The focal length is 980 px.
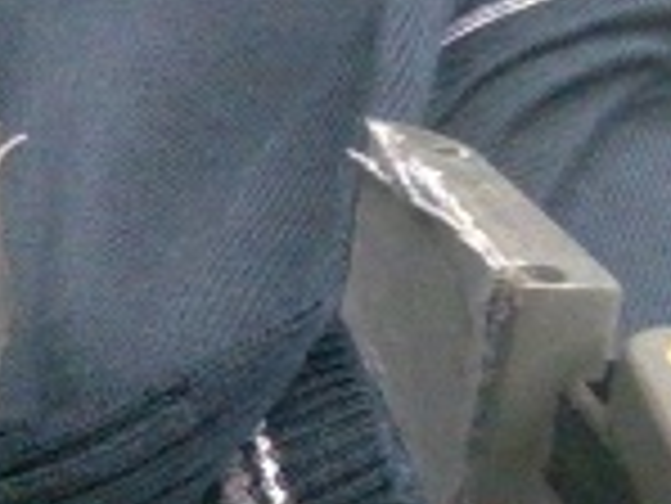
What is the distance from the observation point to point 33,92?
0.663 ft

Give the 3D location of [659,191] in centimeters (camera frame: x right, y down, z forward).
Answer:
(6.4, -1.3, 21.9)

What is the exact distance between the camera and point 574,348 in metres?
0.08

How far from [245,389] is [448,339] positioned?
0.07m

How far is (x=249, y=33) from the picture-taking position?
0.23 meters

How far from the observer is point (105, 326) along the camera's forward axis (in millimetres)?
163

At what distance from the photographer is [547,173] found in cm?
21.0

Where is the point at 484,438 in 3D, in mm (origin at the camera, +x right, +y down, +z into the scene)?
(11, 14, 83)

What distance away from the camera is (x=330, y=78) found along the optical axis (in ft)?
0.73

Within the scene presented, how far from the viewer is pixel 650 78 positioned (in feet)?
0.76

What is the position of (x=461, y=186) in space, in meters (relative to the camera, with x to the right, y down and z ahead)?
(0.011, -0.006, 0.094)

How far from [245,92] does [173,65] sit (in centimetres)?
1.7

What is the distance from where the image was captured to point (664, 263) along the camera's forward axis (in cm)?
20.5

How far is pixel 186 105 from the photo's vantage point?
0.21 metres
